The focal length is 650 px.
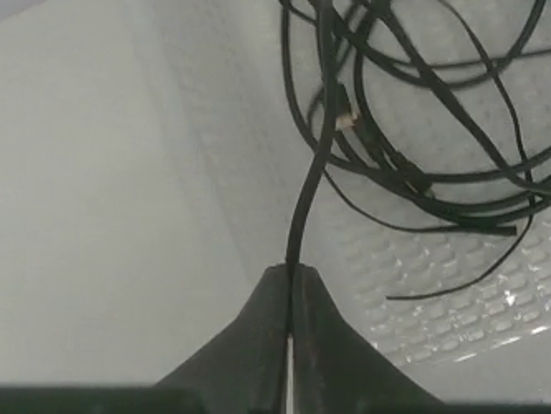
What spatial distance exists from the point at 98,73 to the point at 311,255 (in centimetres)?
18.7

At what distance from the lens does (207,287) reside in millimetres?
399

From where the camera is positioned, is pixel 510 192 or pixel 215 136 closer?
pixel 215 136

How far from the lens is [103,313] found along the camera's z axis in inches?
16.17

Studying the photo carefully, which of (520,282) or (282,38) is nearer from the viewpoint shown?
(520,282)

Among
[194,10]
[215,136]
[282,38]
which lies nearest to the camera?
[215,136]

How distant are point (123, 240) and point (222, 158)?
0.127 meters

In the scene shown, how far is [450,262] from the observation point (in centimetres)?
36.4

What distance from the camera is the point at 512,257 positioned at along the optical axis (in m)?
0.359

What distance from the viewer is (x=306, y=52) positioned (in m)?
0.393

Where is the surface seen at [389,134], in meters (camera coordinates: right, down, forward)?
(0.067, -0.042, 0.377)

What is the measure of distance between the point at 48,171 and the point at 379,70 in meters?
0.224

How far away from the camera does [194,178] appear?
0.298 m

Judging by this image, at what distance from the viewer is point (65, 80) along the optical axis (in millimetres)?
433

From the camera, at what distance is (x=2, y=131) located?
0.439 meters

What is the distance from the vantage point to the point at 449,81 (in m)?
0.374

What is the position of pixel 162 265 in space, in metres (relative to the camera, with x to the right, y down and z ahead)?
(-0.070, 0.037, 0.406)

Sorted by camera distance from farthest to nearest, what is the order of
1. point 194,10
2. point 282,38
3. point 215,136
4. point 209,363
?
point 282,38 → point 194,10 → point 215,136 → point 209,363

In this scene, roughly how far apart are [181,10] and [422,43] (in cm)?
14.3

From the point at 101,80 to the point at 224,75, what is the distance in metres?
0.111

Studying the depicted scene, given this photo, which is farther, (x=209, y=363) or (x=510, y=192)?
(x=510, y=192)

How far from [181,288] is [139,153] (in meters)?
0.091

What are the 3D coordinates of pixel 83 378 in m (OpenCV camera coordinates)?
(-0.121, 0.108, 0.409)
